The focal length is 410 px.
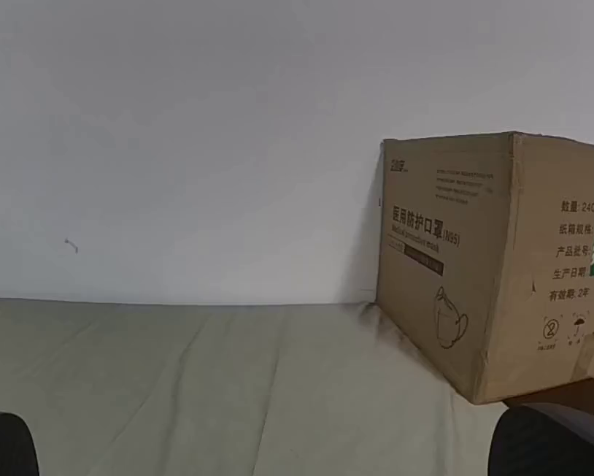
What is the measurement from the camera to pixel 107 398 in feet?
2.164

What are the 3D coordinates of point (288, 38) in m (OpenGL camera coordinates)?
(-0.018, 0.568, -1.094)

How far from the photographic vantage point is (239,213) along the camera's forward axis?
1.171 m

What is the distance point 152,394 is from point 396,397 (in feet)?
1.478

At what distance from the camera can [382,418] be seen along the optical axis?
667 mm

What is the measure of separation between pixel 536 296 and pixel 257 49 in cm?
93.6

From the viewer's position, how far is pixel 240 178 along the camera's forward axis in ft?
3.781

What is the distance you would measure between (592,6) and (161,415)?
6.475 ft

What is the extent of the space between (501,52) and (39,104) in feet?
4.847

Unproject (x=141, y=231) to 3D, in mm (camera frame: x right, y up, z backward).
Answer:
(-444, 16, -1130)

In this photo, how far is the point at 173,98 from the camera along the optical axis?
1.075 meters

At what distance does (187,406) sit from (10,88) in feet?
3.371

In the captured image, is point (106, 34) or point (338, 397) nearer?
point (338, 397)

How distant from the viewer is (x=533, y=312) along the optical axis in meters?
0.685

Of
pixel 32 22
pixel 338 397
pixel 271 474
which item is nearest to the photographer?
pixel 271 474

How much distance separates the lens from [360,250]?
1.257 meters

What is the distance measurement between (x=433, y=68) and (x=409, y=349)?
836 millimetres

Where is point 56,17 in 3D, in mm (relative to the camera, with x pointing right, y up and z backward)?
(-699, 640, -960)

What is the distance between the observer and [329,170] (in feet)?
3.910

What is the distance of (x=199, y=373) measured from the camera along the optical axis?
0.789 m

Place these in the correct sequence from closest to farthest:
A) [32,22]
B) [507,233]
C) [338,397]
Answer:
1. [507,233]
2. [338,397]
3. [32,22]

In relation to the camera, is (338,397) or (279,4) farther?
(279,4)

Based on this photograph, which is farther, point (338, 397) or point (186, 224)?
point (186, 224)
